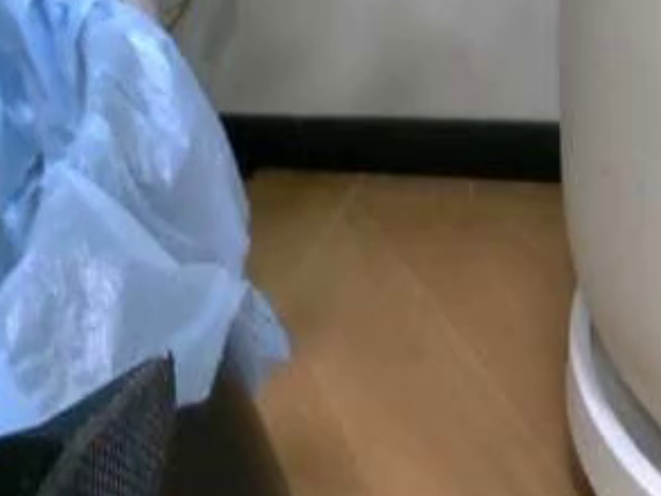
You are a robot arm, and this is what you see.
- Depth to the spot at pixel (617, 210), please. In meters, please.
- 0.387 meters
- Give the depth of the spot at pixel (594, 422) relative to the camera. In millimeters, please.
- 470 millimeters
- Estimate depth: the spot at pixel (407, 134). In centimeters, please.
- 94.2 centimeters
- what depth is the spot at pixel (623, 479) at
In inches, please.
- 17.2 inches
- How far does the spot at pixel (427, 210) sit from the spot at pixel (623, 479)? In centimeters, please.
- 48.1 centimeters
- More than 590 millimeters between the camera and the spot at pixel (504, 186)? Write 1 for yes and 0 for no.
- 1
